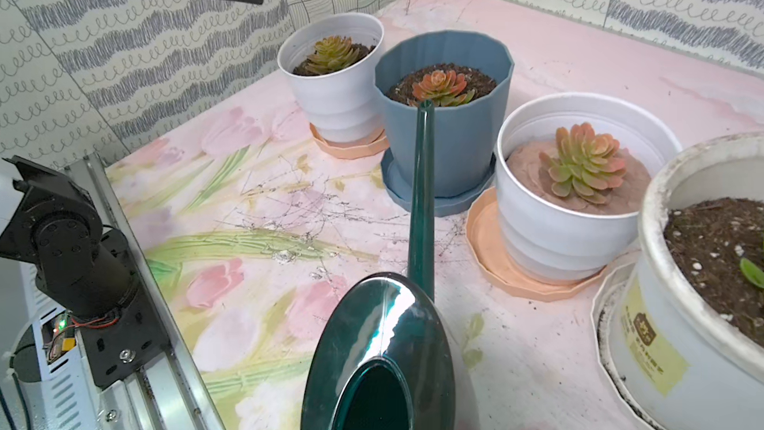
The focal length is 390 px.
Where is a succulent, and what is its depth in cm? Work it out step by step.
Location: (585, 168)
Edge pixels: (556, 145), (614, 187)
Apparent size = √((614 − 556)² + (187 − 145)²) = 72 px
True size ≈ 5.1 cm
Distance from the camera = focal length × true size / apparent size = 390 × 5.1 / 72 = 27.6 cm
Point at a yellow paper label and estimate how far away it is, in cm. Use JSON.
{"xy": [661, 363], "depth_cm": 24.2}
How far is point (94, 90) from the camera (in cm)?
57.5
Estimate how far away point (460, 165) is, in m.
0.391
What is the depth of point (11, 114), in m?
0.533
